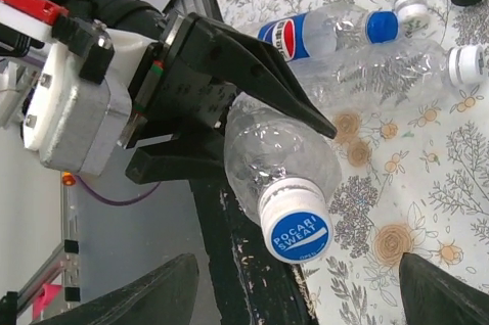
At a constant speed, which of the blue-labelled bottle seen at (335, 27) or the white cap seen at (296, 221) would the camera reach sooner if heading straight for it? the white cap
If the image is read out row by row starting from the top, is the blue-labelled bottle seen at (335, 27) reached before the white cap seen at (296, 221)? yes
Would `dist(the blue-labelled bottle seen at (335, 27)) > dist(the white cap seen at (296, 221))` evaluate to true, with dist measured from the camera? yes
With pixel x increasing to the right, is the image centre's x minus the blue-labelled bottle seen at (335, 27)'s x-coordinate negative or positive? negative
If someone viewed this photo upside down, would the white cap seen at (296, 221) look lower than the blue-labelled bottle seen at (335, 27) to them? no
